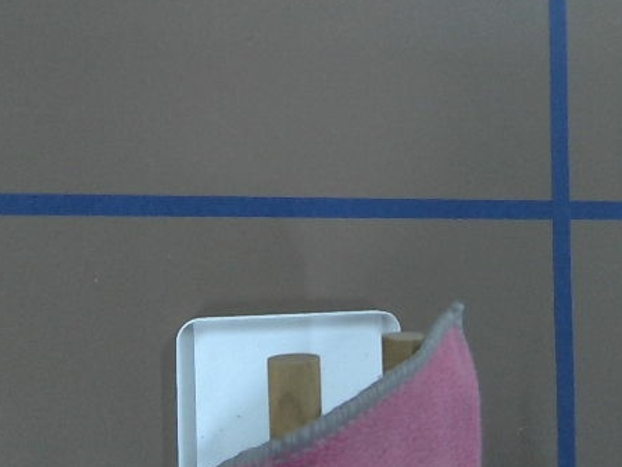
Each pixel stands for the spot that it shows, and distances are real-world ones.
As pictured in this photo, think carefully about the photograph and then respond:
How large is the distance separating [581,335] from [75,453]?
0.256 metres

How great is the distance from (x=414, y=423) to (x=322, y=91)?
0.177m

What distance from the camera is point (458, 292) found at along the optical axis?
12.84 inches

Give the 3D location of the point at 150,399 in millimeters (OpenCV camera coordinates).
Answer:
(-74, 76, 300)

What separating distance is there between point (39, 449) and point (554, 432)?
9.88 inches

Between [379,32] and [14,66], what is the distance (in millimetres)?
173

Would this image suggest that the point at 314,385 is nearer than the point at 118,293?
Yes

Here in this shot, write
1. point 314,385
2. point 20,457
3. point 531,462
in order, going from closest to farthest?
1. point 314,385
2. point 20,457
3. point 531,462

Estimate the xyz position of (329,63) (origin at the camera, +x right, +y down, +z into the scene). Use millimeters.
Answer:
(9, -84, 319)

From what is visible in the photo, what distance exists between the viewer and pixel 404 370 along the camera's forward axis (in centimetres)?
19.5

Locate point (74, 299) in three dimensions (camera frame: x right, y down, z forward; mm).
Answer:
(-107, 30, 296)

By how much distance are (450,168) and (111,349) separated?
186mm

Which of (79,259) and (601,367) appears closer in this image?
(79,259)

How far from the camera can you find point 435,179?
326 millimetres

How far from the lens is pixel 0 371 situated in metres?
0.290

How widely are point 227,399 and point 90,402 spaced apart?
61mm

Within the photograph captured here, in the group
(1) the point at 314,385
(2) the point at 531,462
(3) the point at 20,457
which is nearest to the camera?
(1) the point at 314,385

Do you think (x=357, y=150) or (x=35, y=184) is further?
(x=357, y=150)

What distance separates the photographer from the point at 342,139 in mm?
319

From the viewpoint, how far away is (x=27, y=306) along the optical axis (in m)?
0.292

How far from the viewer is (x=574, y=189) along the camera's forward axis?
1.111 feet

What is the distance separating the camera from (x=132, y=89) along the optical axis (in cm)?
30.3

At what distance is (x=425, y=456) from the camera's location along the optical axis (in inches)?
8.00
